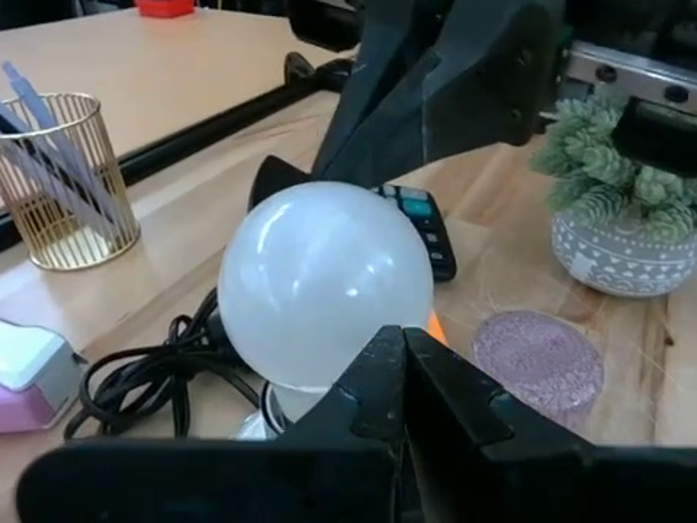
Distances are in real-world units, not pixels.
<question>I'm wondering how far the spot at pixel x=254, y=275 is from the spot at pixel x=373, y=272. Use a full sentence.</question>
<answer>The actual distance between the spot at pixel x=373, y=272 and the spot at pixel x=254, y=275 is close to 0.030 meters.</answer>
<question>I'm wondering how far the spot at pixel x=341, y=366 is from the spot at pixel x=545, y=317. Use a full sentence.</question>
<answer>The actual distance between the spot at pixel x=545, y=317 and the spot at pixel x=341, y=366 is close to 0.155 meters.</answer>
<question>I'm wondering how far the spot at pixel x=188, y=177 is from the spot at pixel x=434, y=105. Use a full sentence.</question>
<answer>The actual distance between the spot at pixel x=434, y=105 and the spot at pixel x=188, y=177 is close to 0.343 meters.</answer>
